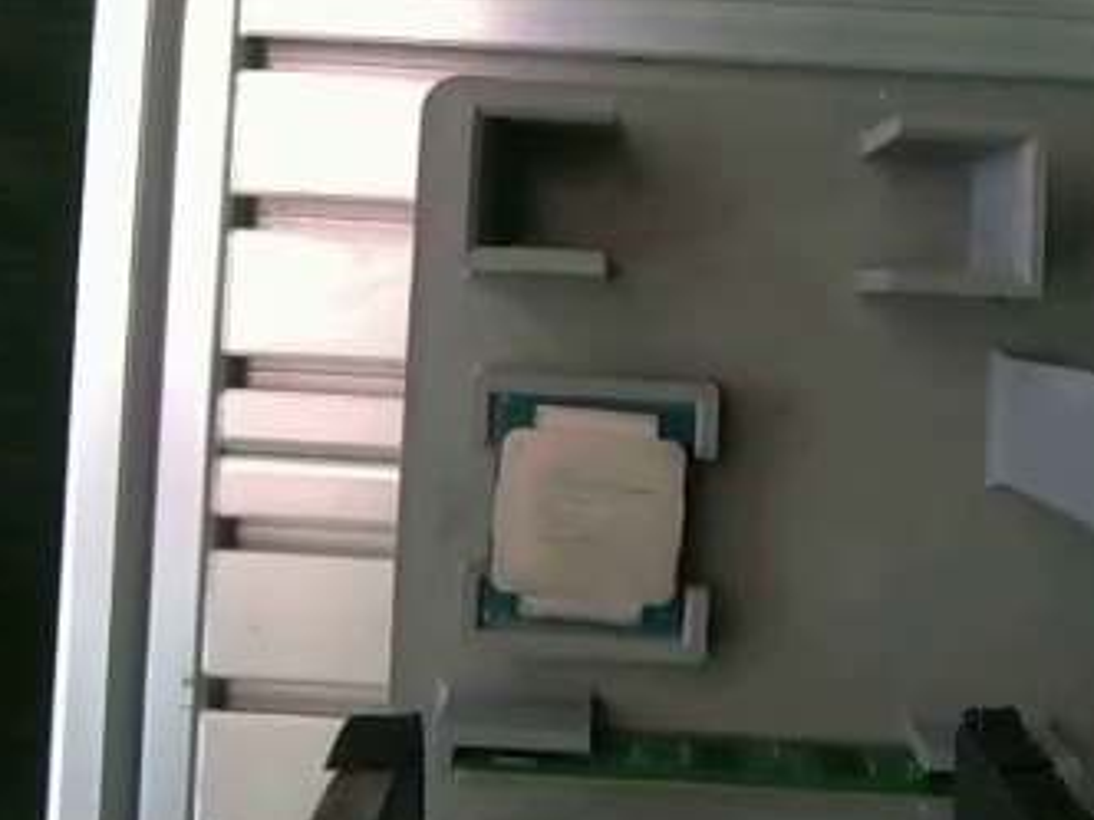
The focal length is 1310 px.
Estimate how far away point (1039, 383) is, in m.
0.287
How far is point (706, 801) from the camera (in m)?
0.314
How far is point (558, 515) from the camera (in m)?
0.301
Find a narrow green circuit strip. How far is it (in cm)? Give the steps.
Position in the image: (627, 759)
Endpoints: (456, 750), (924, 771)
Span in pixels = √((924 − 456)² + (771 − 750)²) = 468 px
Actual span ≈ 10.6 cm
Depth = focal length × actual span / span in pixels = 1310 × 10.6 / 468 = 29.7 cm
